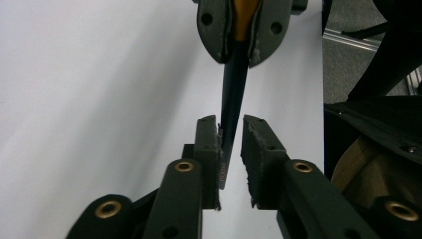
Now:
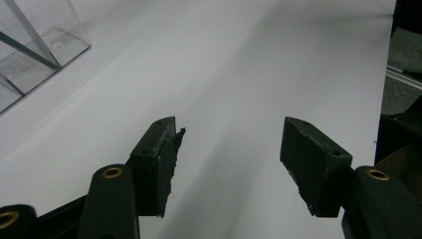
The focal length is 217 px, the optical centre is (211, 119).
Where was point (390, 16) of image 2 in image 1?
[319, 14]
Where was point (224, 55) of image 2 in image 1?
[141, 114]
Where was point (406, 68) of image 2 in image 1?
[344, 28]
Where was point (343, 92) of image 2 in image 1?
[283, 129]
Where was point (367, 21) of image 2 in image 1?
[297, 26]
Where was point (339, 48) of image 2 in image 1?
[273, 70]
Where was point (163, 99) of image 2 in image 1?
[71, 204]
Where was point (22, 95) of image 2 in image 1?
out of view
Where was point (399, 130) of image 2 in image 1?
[345, 126]
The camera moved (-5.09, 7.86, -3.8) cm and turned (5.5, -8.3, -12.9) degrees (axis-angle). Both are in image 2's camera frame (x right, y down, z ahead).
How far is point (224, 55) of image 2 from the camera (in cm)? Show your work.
Match in image 1: (141, 114)
Lens distortion: small
Without the rotation = (141, 114) rotated by (-5.5, 8.3, 12.9) degrees = (175, 123)
Shift in y = 123 - 55 = 68 px
Pixels from centre = 123 - 119 = 4 px
Depth = (focal length * move down - pixels from centre * move ahead) / shift = (217 * 7.86 - 4 * (-3.8)) / 68 = (1705.62 - (-15.2)) / 68 = 1720.82 / 68 = 25.3 cm
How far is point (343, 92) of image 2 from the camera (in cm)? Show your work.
Match in image 1: (283, 129)
Lens distortion: small
Without the rotation = (283, 129) rotated by (-5.5, 8.3, 12.9) degrees = (314, 172)
Shift in y = 172 - 92 = 80 px
Pixels from centre = 172 - 119 = 53 px
Depth = (focal length * move down - pixels from centre * move ahead) / shift = (217 * 7.86 - 53 * (-3.8)) / 80 = (1705.62 - (-201.4)) / 80 = 1907.02 / 80 = 23.8 cm
